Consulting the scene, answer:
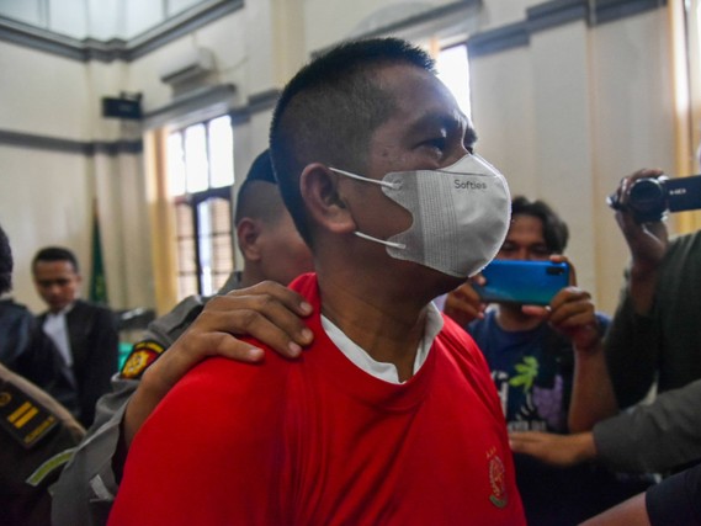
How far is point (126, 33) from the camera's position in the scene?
22.4 ft

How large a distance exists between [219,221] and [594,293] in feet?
13.7

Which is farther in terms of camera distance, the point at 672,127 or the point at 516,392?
the point at 672,127

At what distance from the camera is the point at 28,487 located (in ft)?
3.72

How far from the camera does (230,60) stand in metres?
5.66

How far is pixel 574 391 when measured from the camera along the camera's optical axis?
132 centimetres

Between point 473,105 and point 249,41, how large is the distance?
8.16 feet

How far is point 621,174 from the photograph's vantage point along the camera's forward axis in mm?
3250

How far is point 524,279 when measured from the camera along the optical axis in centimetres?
134

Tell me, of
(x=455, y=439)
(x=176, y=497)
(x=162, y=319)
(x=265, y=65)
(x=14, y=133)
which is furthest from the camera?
(x=14, y=133)

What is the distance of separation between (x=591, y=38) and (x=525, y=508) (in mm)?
2954

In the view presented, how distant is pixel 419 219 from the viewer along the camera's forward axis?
0.81 m

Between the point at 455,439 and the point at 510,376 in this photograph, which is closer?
the point at 455,439

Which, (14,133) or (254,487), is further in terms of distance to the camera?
(14,133)

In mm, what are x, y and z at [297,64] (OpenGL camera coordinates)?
(-483, 1814, -5049)

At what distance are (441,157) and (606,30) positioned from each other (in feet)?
10.1

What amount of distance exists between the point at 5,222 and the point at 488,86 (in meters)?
5.45

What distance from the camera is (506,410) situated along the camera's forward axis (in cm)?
150

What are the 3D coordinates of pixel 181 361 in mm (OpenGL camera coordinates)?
(-228, -133, -750)

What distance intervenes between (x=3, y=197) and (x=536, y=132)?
5751 mm

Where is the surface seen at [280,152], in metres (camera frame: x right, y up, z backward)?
(-0.12, 0.18, -0.92)

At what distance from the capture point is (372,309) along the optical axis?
0.85m

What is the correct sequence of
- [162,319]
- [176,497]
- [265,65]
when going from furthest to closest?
[265,65], [162,319], [176,497]
